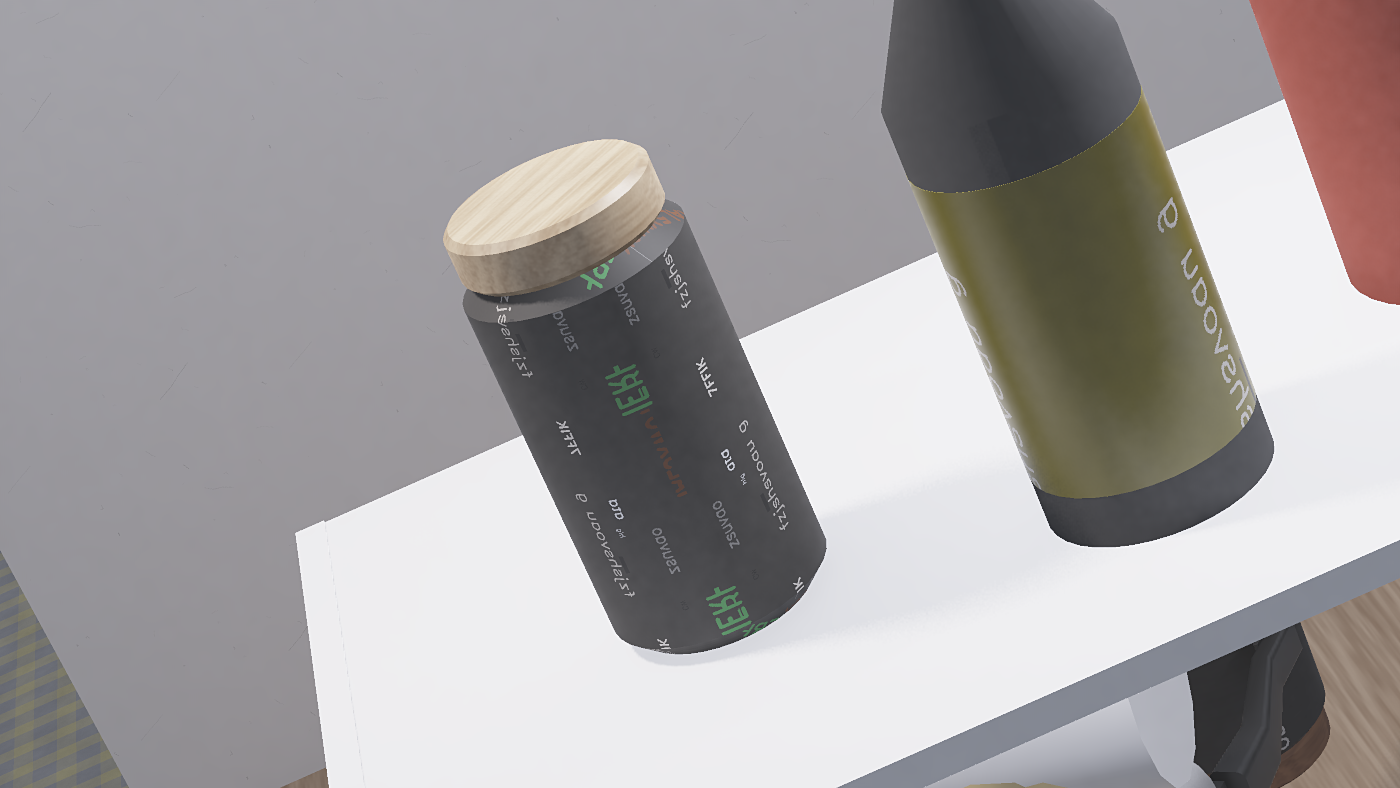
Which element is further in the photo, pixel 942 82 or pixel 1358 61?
pixel 1358 61

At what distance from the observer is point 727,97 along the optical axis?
2.192m

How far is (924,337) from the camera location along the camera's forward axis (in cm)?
108.4

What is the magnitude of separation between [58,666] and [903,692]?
3.779 meters

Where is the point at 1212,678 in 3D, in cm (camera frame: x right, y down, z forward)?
(21.8, 12.1, 158.4)

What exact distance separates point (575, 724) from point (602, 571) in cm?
4.0

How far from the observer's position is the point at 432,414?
223.5cm

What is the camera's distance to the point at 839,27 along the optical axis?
2.188 meters

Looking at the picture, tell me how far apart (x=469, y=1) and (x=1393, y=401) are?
126.6 cm

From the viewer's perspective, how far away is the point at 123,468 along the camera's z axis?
2217mm

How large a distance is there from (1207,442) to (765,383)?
8.29 inches

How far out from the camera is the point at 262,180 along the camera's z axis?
2166mm

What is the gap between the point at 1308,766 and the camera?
5.309ft

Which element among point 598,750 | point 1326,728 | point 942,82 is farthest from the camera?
point 1326,728

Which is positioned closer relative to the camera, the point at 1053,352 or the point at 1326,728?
the point at 1053,352

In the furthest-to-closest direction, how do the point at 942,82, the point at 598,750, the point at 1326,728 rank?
the point at 1326,728
the point at 598,750
the point at 942,82

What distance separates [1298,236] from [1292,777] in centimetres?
61.3

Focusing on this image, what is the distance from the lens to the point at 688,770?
36.04 inches

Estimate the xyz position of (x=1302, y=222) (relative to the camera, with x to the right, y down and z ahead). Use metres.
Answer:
(0.171, -0.049, 1.053)

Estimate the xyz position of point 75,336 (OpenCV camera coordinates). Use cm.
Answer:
(-36.7, -3.4, 218.3)

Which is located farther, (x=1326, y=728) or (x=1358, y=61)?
(x=1326, y=728)

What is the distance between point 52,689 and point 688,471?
3691 millimetres

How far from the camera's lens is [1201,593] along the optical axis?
894 mm
